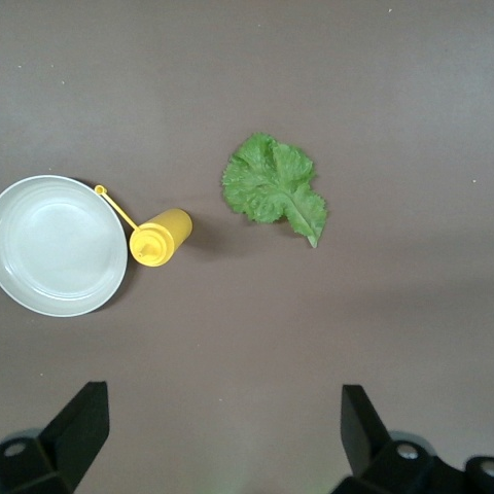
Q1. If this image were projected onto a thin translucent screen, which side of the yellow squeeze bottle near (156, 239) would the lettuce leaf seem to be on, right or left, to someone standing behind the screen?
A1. Left

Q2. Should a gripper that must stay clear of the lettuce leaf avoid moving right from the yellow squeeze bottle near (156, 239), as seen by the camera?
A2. Yes

